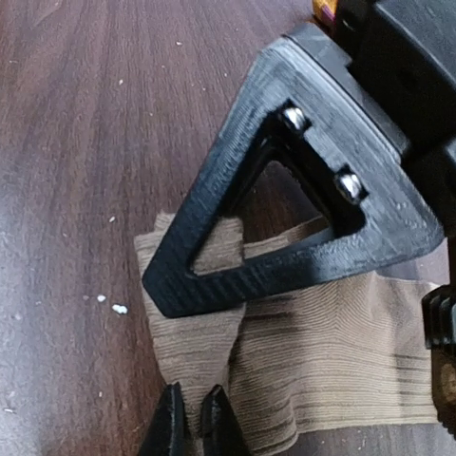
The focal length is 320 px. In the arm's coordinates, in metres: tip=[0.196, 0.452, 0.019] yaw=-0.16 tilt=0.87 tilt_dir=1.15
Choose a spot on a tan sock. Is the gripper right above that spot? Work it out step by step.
Tan sock: pixel (335, 351)
Spot straight below the gripper: (194, 398)
Gap right in the picture ≈ 0.064 m
Gap up in the picture ≈ 0.011 m
Picture right, in the arm's axes = (cos(yaw), sin(yaw)) = (cos(-0.16), sin(-0.16)) = (0.987, -0.159)
Picture up, in the arm's axes = (-sin(yaw), cos(yaw)) = (0.159, 0.987)
Move = gap right * picture right + gap up * picture up = 0.064 * (0.987, -0.159) + 0.011 * (0.159, 0.987) = (0.065, 0.001) m
Target = tip + move = (0.196, 0.452) + (0.065, 0.001) = (0.261, 0.453) m
Length of the move = sqrt(0.065^2 + 0.001^2) = 0.065 m
Lined up (within 0.02 m)? 0.065 >= 0.02, so no
